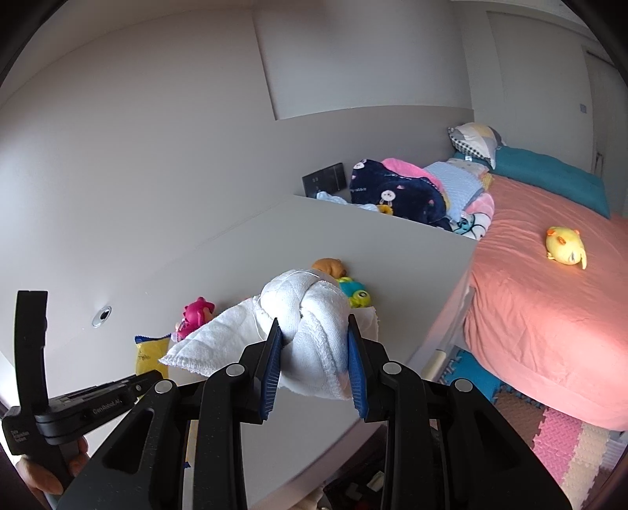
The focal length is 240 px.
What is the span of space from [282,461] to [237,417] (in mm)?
150

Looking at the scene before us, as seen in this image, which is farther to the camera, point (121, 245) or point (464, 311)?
point (464, 311)

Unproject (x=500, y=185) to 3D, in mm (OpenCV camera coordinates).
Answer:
(1195, -505, 1142)

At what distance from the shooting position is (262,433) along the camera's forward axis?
6.93 inches

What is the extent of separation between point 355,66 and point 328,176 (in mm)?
453

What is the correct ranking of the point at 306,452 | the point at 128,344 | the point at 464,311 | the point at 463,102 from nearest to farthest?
1. the point at 306,452
2. the point at 128,344
3. the point at 464,311
4. the point at 463,102

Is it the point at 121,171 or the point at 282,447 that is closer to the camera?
the point at 282,447

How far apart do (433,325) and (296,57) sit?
722 millimetres

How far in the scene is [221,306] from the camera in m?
0.330

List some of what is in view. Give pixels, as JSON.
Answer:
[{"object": "yellow plush", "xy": [565, 249]}, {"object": "bed", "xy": [550, 314]}]

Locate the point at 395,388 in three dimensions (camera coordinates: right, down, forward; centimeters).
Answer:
(2.6, 4.1, 6.8)

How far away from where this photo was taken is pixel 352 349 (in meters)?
0.095

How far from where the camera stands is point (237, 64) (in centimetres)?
40.5

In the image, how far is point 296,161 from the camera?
2.079 ft

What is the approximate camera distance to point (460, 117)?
150.3 centimetres

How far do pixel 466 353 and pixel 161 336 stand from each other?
112.9 cm

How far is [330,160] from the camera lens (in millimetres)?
714

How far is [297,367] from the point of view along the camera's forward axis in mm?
105
